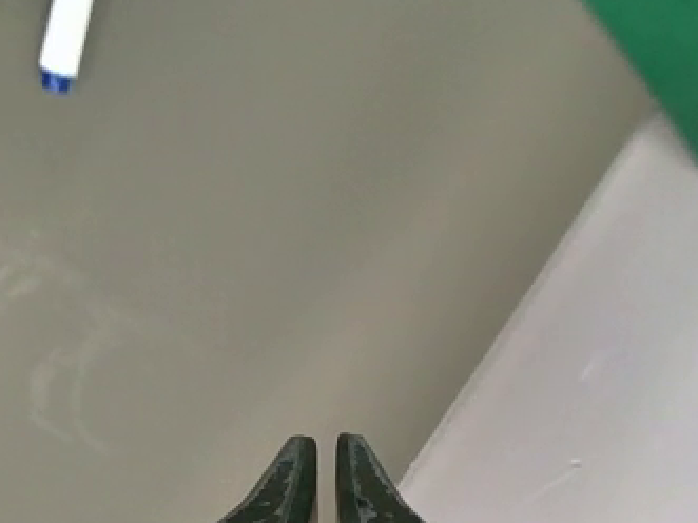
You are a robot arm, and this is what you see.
Point <627, 311> vs point <270, 279>: is the first one farther from the camera?
Yep
How far from the camera would you say point <317, 283> is, in cm? A rough figure will do. Reply in plain English.
Its depth is about 30cm.
Is point <604, 211> nearer the camera than point <492, 53>, or is it the reverse? Reply in plain English.
point <492, 53>
How much distance separates the camera from point <583, 465>, in cm? A rough figure will do. Reply in plain English.
The camera is 36cm from point <583, 465>.
